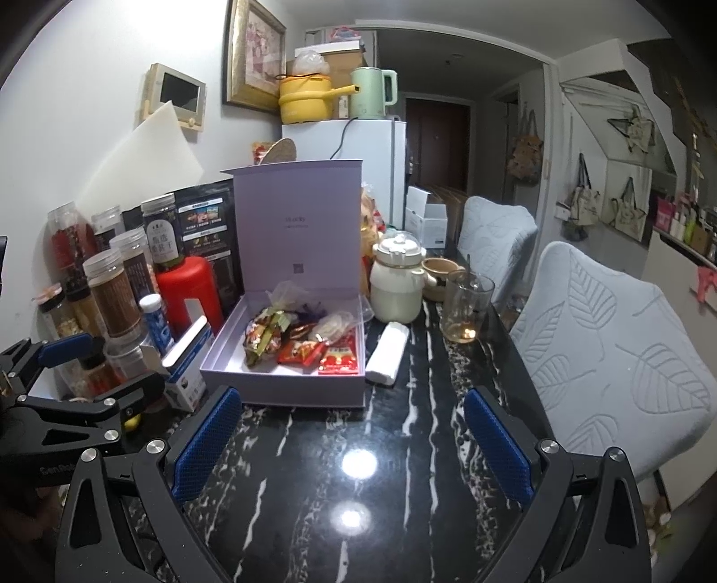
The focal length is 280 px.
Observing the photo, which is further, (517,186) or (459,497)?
(517,186)

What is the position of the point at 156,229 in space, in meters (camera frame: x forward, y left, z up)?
(0.324, 0.293, 0.114)

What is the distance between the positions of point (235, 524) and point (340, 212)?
18.25 inches

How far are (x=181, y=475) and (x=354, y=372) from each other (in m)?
0.341

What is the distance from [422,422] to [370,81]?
3.804 feet

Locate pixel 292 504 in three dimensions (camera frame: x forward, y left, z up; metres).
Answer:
(0.227, 0.063, -0.206)

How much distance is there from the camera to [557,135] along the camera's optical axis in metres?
1.222

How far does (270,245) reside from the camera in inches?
18.37

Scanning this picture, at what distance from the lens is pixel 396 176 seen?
1.018m

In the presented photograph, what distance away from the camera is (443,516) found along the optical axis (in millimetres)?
211

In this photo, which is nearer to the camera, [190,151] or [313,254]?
[313,254]

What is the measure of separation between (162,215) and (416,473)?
0.478 m

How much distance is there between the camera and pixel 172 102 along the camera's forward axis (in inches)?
16.10

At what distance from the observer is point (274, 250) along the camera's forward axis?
1.545ft

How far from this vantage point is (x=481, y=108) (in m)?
2.660

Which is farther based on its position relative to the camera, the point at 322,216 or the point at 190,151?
the point at 190,151

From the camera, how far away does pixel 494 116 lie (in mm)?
2413

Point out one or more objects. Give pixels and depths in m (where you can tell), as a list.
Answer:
- glass (465, 306)
- white tissue pack (389, 352): 0.417 m
- white ceramic pot (398, 283): 0.455 m
- gold bag (262, 334): 0.386 m
- open lilac gift box (278, 390): 0.332 m
